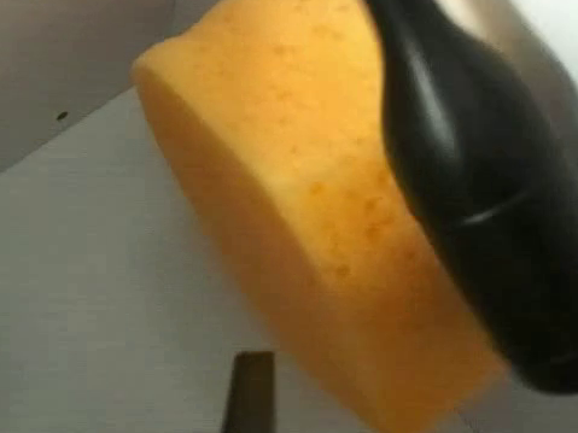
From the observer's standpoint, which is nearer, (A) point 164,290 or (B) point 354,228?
(B) point 354,228

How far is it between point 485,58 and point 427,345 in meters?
0.076

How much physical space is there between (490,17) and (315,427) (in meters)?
0.186

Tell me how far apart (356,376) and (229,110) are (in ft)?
0.237

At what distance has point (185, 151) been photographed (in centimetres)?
24.4

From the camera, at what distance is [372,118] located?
0.627 ft

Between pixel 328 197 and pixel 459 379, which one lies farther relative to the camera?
pixel 459 379

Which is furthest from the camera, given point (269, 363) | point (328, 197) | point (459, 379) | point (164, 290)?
point (164, 290)

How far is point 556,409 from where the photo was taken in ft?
0.896

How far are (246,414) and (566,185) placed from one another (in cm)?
8.4

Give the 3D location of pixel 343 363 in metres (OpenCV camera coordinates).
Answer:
(0.014, 0.037, 0.221)

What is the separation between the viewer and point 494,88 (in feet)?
0.542

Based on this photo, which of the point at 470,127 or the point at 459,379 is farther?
the point at 459,379

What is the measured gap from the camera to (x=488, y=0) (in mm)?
190

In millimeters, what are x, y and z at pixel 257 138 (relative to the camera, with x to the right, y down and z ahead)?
(-7, -17, 195)

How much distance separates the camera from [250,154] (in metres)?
0.193

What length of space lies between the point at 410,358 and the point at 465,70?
79 millimetres

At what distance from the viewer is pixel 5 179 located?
34.4 centimetres

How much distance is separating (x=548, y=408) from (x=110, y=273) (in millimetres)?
169

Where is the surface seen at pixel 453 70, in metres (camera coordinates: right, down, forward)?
(0.030, -0.026, 0.162)

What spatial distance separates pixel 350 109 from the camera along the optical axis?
19.3cm

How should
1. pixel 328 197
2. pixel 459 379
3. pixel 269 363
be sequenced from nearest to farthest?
pixel 269 363 → pixel 328 197 → pixel 459 379

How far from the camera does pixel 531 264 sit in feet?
0.572
